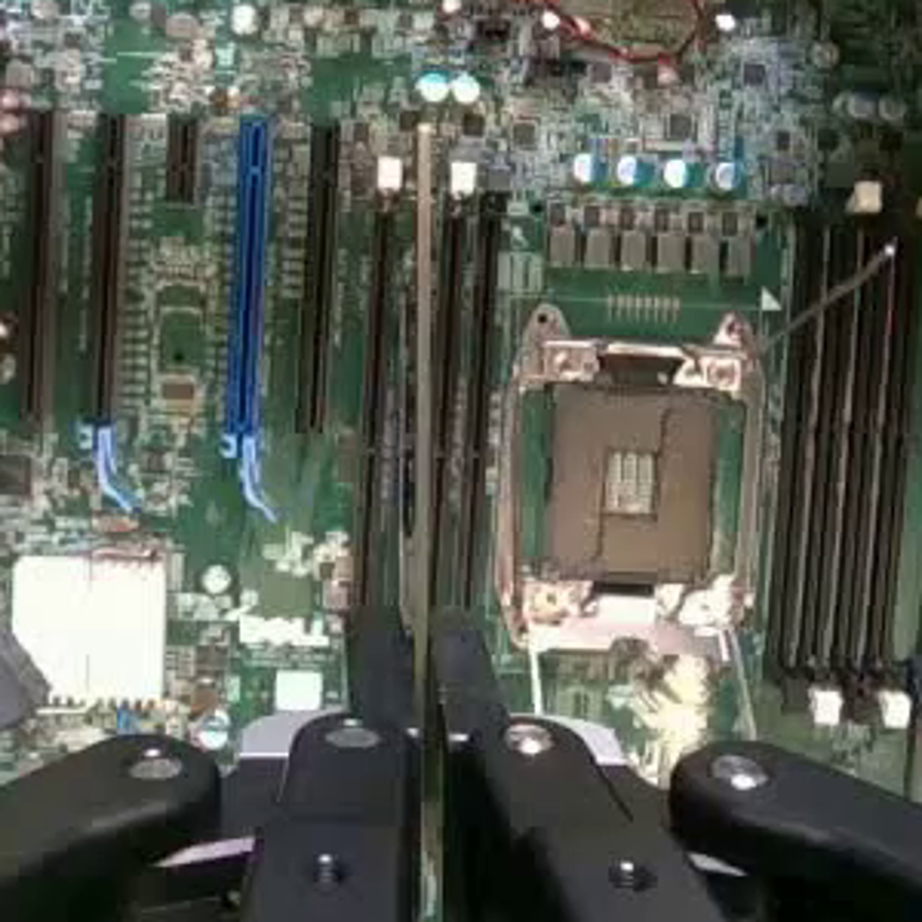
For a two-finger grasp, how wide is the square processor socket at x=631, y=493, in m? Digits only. 0.048
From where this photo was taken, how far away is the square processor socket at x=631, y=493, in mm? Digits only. 355
